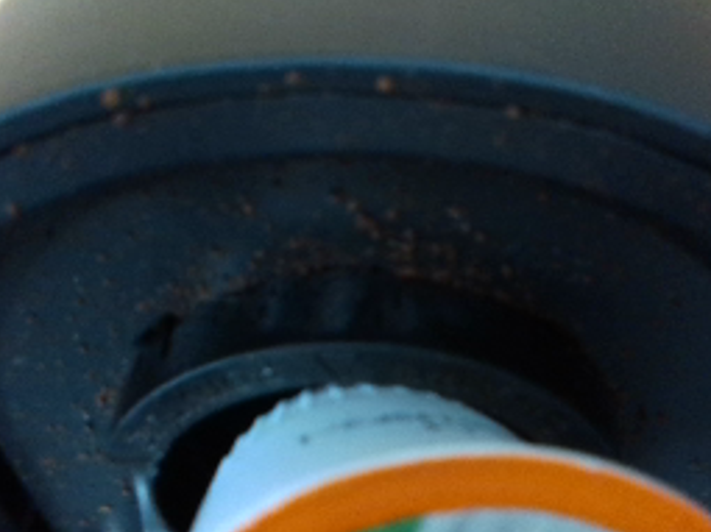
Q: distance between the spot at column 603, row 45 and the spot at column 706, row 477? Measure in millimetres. 62 millimetres
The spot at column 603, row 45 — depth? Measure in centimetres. 6.4 centimetres
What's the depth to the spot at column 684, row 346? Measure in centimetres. 8.7 centimetres
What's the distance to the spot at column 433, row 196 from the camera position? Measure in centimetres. 7.5 centimetres
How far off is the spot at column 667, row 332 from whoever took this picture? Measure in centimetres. 8.5 centimetres
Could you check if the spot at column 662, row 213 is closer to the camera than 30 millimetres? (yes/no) No
